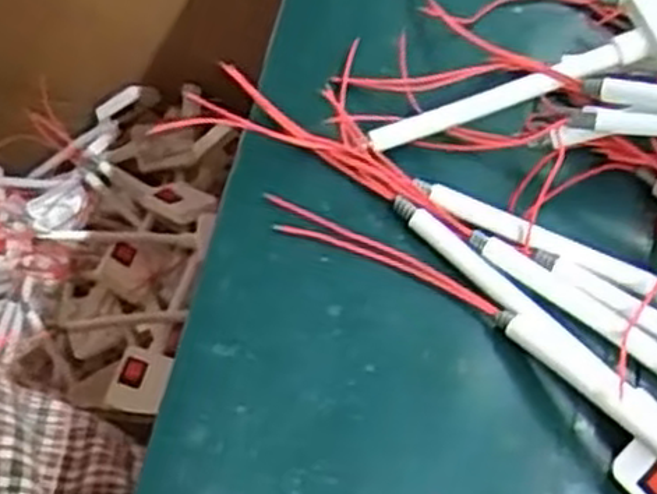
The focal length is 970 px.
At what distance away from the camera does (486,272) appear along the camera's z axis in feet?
1.052

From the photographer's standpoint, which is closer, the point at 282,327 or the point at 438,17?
the point at 282,327

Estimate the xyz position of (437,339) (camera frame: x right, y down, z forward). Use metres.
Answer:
(0.035, 0.030, 0.311)

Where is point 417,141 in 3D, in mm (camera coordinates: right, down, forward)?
(32, -38, 350)

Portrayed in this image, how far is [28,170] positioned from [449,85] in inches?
22.29

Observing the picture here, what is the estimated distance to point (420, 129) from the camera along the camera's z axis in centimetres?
35.1

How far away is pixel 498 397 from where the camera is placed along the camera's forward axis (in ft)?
0.992

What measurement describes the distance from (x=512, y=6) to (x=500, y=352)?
16.0 centimetres

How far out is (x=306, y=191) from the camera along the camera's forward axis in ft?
1.098

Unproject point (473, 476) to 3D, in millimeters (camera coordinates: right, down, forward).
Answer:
(43, 68, 286)

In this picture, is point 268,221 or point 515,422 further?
point 268,221

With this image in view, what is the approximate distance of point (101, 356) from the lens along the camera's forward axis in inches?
28.84

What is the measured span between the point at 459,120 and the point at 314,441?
130 mm

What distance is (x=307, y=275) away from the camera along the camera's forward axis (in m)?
0.321

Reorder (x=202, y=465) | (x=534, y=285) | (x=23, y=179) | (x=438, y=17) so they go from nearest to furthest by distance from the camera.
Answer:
(x=202, y=465), (x=534, y=285), (x=438, y=17), (x=23, y=179)

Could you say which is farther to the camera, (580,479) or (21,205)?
(21,205)

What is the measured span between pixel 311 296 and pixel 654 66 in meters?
0.146

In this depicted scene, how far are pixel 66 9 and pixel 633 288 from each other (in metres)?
0.599

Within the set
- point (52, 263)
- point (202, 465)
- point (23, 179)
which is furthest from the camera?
point (23, 179)

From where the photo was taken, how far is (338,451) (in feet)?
0.945

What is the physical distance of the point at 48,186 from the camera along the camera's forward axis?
2.641ft

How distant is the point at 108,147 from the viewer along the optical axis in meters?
0.833

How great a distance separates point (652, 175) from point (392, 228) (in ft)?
0.324
